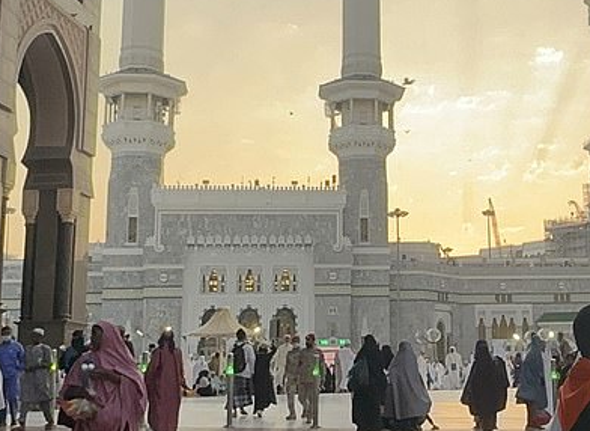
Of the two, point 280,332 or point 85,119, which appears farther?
point 280,332

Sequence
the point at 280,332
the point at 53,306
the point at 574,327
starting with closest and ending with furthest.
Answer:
the point at 574,327 → the point at 53,306 → the point at 280,332

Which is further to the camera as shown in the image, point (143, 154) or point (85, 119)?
point (143, 154)

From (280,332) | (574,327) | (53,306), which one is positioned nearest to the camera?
(574,327)

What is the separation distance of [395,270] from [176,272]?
10.8m

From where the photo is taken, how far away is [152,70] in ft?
140

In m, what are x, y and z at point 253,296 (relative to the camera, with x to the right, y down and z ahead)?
(-1.84, 3.84, 38.41)

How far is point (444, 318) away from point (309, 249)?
31.0 ft

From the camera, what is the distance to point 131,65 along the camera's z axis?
139ft

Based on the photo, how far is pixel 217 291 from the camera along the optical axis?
38524mm

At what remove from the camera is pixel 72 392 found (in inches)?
200

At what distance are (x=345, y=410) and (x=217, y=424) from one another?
4634 mm

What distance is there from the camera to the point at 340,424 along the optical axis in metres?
13.3

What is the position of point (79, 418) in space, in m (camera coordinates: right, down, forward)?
(-1.28, 1.22, 4.97)

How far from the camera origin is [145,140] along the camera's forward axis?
4224 cm

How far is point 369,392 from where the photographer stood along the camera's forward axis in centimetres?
1069

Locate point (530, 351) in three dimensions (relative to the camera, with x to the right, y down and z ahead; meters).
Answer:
(3.52, 2.04, 11.68)

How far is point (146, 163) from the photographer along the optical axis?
42288 millimetres

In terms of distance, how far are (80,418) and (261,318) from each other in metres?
33.4

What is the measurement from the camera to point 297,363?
44.1 ft

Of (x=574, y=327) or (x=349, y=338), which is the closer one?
(x=574, y=327)

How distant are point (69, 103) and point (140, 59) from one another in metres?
27.1

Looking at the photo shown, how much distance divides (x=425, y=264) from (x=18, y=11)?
102 ft
